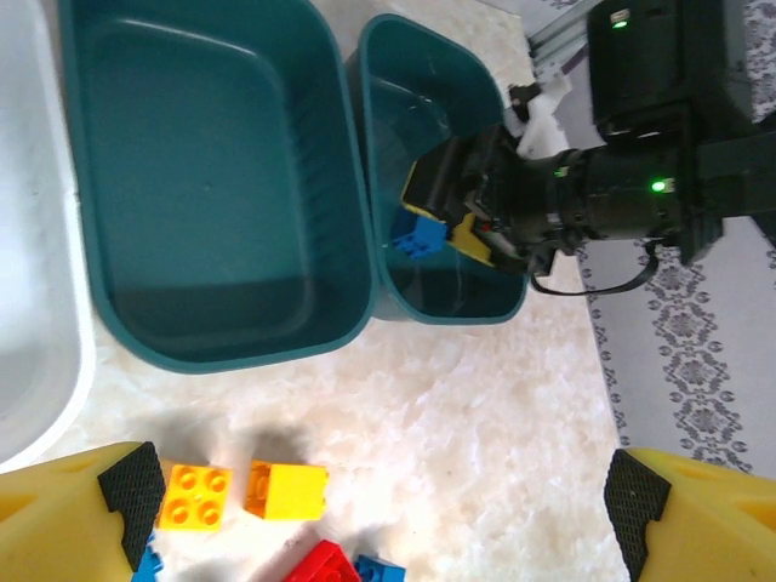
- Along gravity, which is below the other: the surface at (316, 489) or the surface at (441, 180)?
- The one that's lower is the surface at (316, 489).
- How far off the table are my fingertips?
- To bring its tips level with the table, the hand must descend 22.9 centimeters.
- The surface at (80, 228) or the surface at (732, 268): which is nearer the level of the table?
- The one that's lower is the surface at (80, 228).
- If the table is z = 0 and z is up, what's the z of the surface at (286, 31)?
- The surface at (286, 31) is 4.3 centimeters above the table.
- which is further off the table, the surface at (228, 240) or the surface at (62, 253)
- Of the surface at (228, 240) and the surface at (62, 253), the surface at (62, 253) is higher.
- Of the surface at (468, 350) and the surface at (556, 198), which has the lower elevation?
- Of the surface at (468, 350) and the surface at (556, 198), the surface at (468, 350) is lower.
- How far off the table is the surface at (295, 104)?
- Relative to the table, the height of the surface at (295, 104) is 1.7 centimeters.
